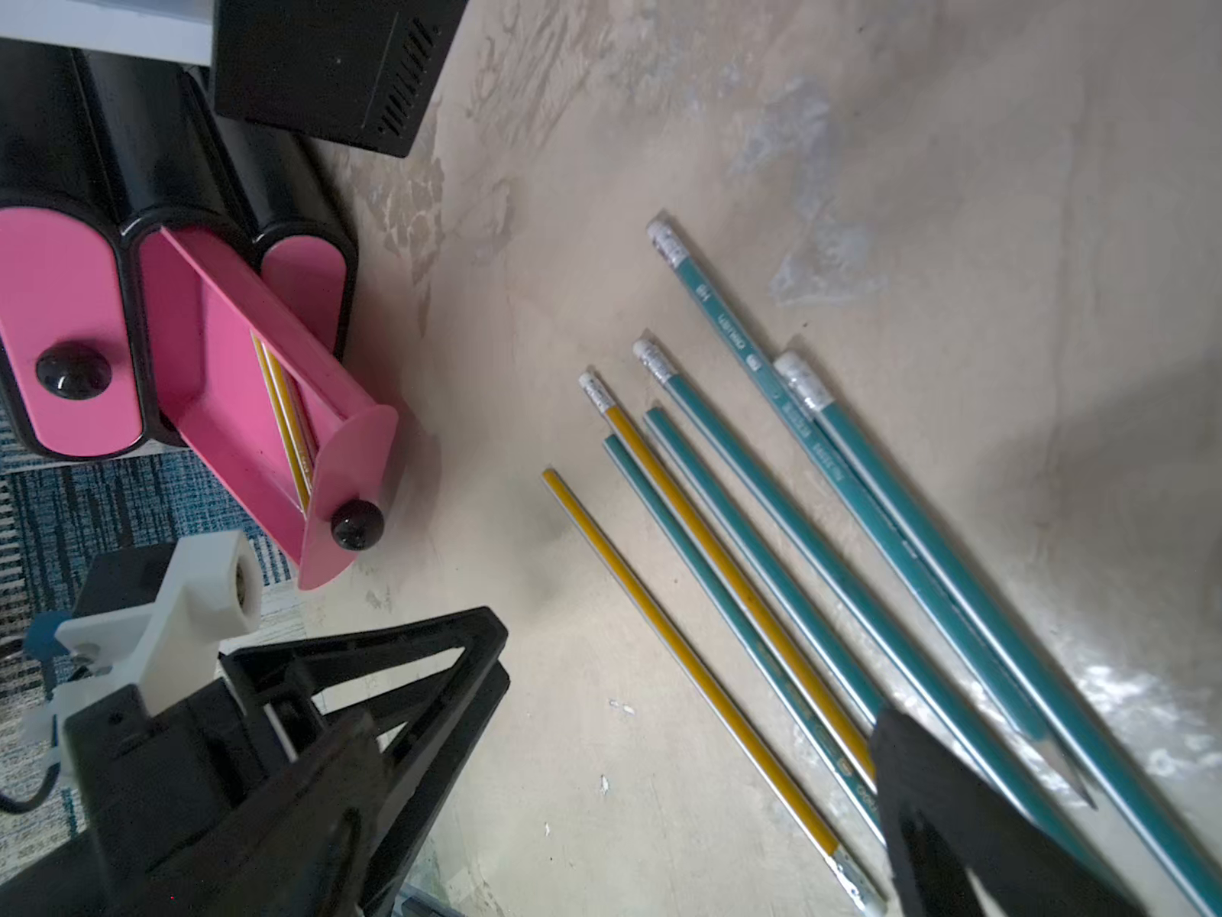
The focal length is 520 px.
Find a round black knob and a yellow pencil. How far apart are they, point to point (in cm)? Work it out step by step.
Round black knob: pixel (71, 367), depth ≈ 29.2 cm
Yellow pencil: pixel (840, 861), depth ≈ 16.4 cm
Gap in the image plane ≈ 41.8 cm
Depth gap = 29.2 - 16.4 = 12.8 cm
Distance = sqrt(gap in the image plane^2 + depth gap^2) = sqrt(41.8^2 + 12.8^2) = 43.7 cm
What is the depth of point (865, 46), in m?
0.127
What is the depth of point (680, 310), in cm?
17.9
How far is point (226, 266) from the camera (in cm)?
29.5
